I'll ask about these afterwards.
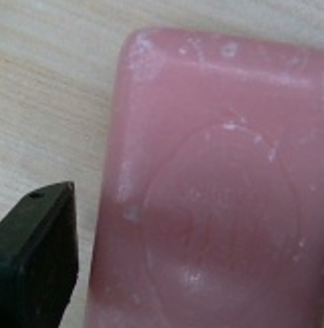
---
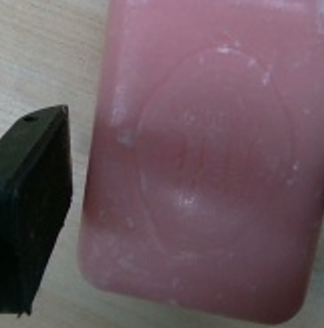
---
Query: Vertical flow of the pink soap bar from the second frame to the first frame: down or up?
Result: Down
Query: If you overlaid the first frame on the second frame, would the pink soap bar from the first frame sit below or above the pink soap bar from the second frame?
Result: Below
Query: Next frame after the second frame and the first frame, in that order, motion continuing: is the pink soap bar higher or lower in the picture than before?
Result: Lower
